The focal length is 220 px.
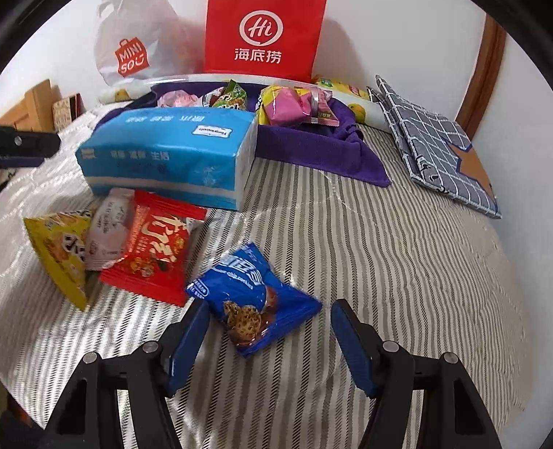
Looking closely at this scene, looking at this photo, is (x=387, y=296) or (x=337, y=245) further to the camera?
(x=337, y=245)

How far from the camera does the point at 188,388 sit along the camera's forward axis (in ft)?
0.290

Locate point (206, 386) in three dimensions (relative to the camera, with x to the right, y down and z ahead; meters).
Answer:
(-0.037, 0.085, 0.091)

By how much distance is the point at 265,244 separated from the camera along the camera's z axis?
0.159 metres

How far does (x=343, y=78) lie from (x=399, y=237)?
47.4 cm

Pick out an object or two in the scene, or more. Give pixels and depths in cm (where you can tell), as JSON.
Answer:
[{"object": "white Miniso bag", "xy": [136, 47]}, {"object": "blue tissue pack", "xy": [172, 156], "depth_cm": 13.7}, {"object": "red bag", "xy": [263, 32]}, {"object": "purple cloth tray", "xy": [310, 152], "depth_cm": 22.6}, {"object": "red packet", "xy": [154, 247], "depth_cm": 11.6}, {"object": "blue cookie packet", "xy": [252, 301], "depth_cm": 11.3}]

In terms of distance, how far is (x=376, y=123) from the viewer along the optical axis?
37.7 cm

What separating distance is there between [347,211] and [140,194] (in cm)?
17.5

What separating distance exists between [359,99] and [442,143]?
0.638 ft

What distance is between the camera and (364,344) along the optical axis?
7.0cm

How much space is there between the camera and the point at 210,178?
149 mm

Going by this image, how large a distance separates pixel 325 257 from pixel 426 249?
120 millimetres

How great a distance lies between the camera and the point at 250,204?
18.6 cm

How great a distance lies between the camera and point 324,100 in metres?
0.280

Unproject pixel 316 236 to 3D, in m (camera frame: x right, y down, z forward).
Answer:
(0.032, 0.009, 0.175)

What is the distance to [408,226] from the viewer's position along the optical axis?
203mm

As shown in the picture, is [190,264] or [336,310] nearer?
[336,310]

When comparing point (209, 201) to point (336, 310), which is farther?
point (209, 201)
